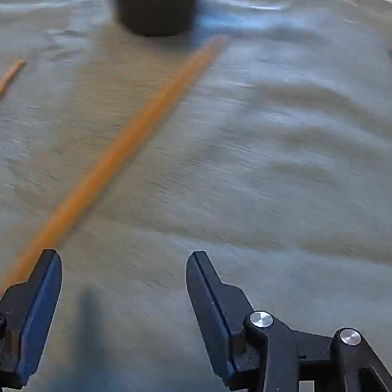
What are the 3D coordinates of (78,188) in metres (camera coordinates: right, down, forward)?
(-0.065, -0.004, 0.165)

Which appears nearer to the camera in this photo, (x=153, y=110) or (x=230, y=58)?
(x=153, y=110)

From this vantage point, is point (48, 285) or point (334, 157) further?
point (334, 157)

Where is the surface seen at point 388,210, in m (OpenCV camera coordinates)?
(0.130, 0.011, 0.180)

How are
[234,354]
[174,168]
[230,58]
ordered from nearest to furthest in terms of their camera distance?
[234,354] → [174,168] → [230,58]

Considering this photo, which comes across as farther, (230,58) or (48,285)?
(230,58)

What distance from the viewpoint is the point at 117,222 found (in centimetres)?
16.1

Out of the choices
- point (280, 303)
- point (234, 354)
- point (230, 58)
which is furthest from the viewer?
point (230, 58)

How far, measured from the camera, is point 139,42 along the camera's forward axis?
8.31 inches

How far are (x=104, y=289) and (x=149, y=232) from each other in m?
0.037

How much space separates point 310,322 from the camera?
151 millimetres

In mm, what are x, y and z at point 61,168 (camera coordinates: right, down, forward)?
(-77, -15, 168)

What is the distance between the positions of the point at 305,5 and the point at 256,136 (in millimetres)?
172

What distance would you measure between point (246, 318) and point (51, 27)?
10.03 inches

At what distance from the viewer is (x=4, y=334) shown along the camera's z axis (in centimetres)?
6.7

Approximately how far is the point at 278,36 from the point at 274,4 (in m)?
0.049

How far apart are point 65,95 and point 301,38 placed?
0.194 metres

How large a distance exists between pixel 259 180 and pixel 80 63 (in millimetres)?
147

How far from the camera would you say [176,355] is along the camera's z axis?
0.139 m

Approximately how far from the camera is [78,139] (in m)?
0.177

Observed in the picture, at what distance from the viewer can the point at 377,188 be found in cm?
18.5

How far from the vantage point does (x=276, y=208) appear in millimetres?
172

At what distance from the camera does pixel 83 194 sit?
0.538ft
